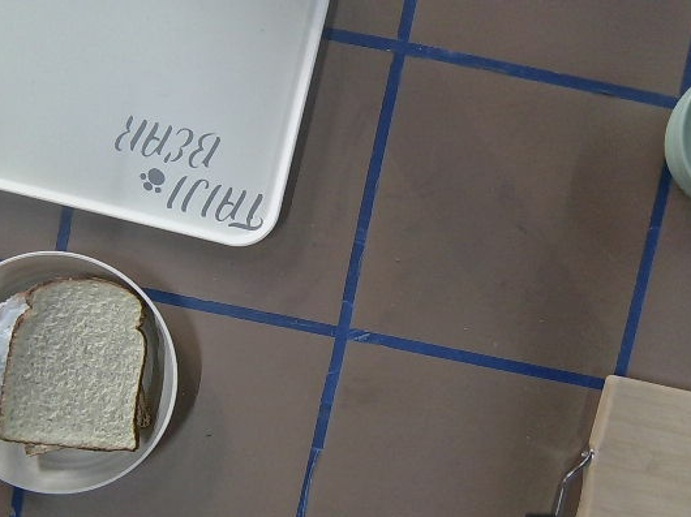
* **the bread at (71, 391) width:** 0.105 m
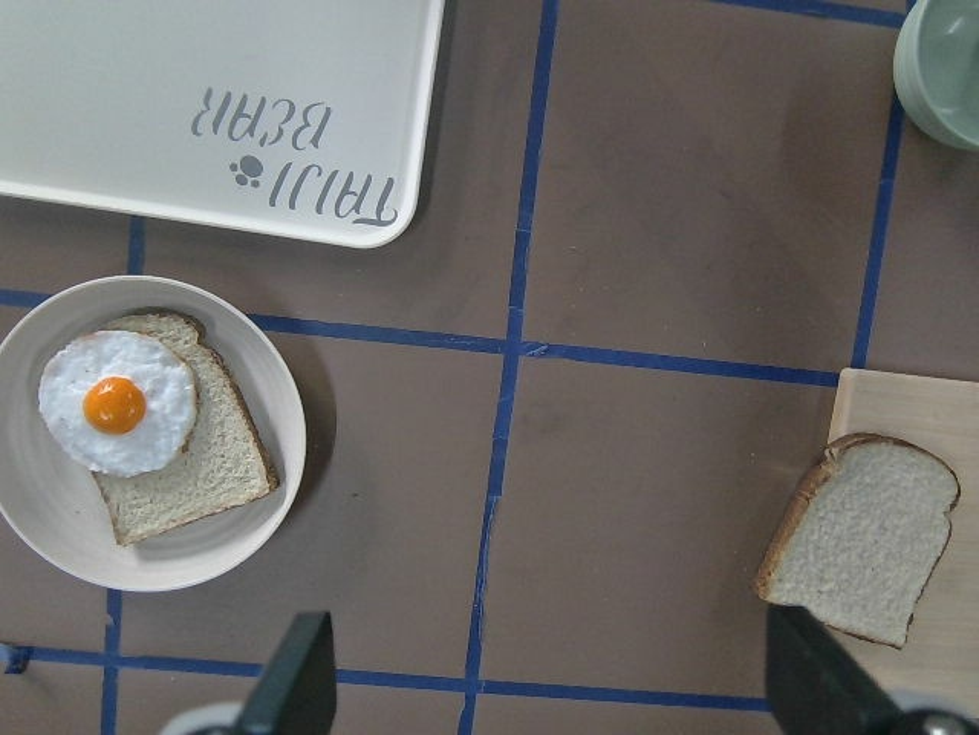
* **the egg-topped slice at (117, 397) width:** 0.095 m
